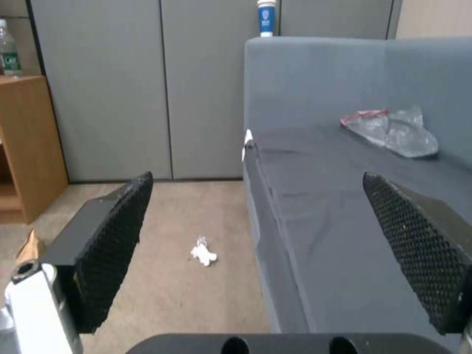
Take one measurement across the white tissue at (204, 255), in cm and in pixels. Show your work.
Actual span ≈ 9.1 cm
Opposite edges: (196, 244), (210, 262)
Apparent span = √((210 - 196)² + (262 - 244)²) = 23 px
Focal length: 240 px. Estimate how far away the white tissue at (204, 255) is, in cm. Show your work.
Distance from the camera = focal length × actual span / apparent span = 240 × 9.1 / 23 = 95.0 cm
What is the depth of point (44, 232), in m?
0.991
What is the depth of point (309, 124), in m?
1.134
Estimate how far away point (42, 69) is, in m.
1.180
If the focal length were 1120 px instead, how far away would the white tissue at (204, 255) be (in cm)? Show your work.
Distance from the camera = focal length × actual span / apparent span = 1120 × 9.1 / 23 = 443.1 cm
